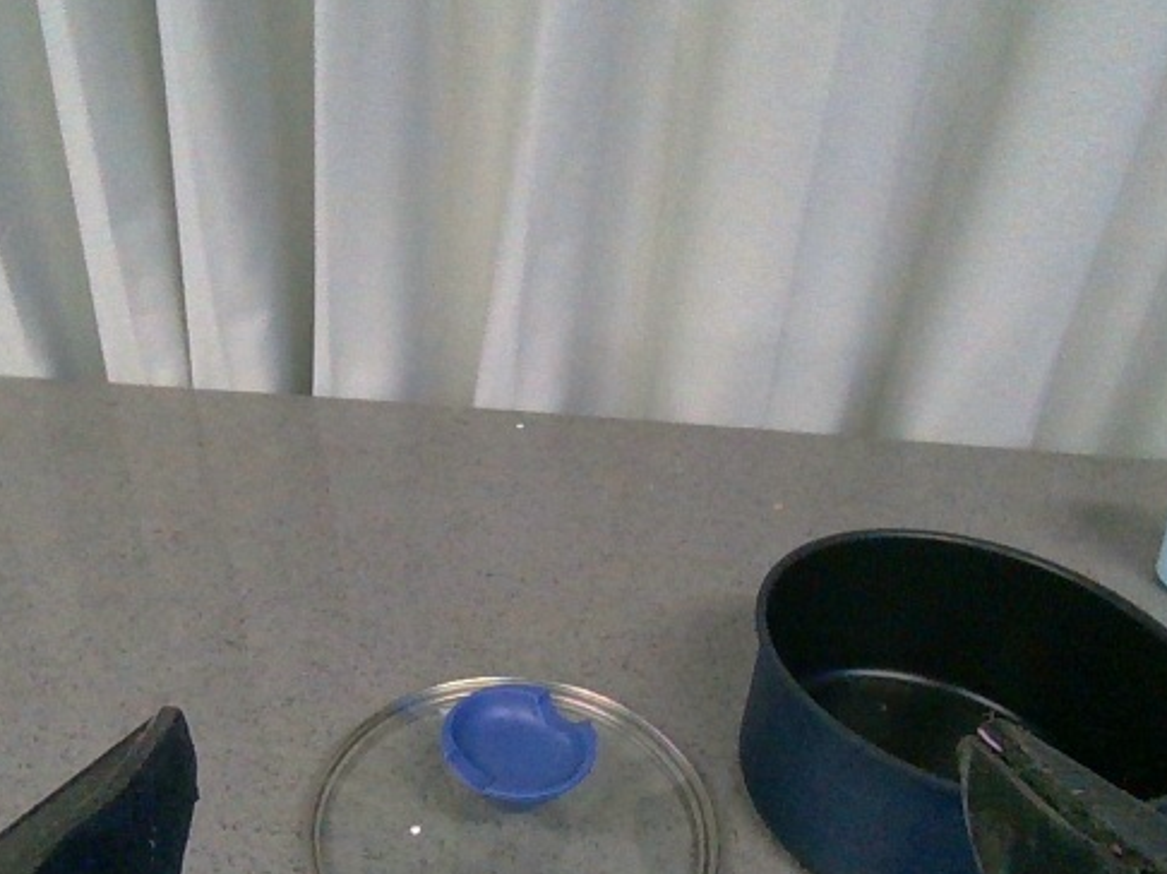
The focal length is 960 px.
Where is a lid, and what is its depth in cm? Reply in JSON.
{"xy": [517, 834], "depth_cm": 39.7}
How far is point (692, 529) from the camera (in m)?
0.608
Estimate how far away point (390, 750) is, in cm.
43.7
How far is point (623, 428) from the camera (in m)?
0.732
